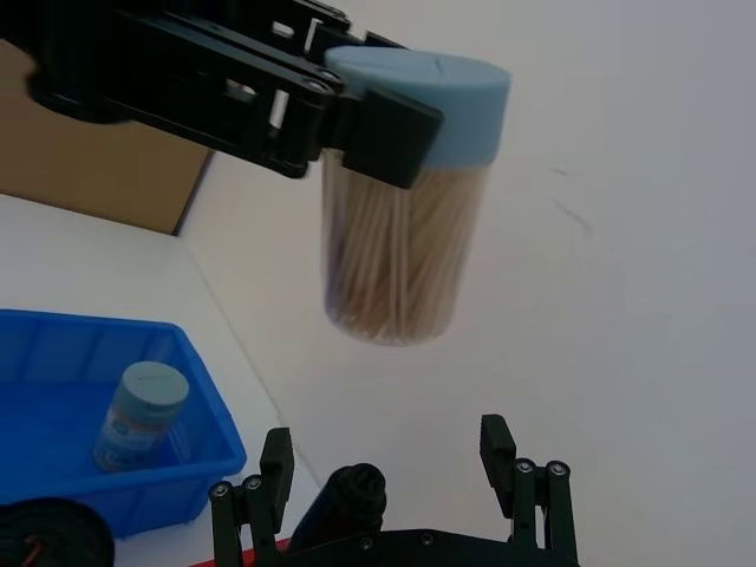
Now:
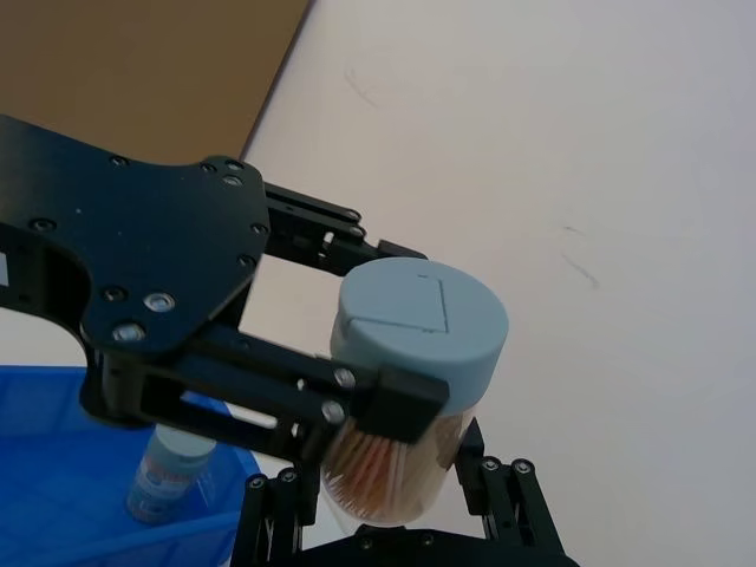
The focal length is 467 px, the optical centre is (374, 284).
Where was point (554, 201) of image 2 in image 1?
[542, 144]
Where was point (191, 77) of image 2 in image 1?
hidden
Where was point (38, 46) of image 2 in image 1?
out of view
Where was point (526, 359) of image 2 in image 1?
[510, 307]
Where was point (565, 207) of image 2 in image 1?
[553, 149]
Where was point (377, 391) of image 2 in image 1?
moved
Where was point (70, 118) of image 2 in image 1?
hidden
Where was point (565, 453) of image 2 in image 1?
[548, 400]
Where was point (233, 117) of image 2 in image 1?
hidden
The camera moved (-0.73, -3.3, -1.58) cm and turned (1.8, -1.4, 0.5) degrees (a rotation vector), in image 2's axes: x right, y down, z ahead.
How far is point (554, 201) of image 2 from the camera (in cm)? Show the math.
Match in image 1: (542, 144)
Lens distortion: small
Corrected for the turn = (542, 144) rotated by (-1.8, 1.4, -0.5) degrees = (552, 157)
Shift in y = 157 - 201 = -44 px
Pixels from centre = 157 - 284 = -127 px
Depth = (focal length * move down - pixels from centre * move ahead) / shift = (467 * (-3.3) - (-127) * (-1.58)) / (-44) = (-1541.1 - 200.66) / (-44) = -1741.76 / (-44) = 39.6 cm
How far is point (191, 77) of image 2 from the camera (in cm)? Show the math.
Match in image 1: hidden, so can't triangulate
Estimated depth: about 66.6 cm
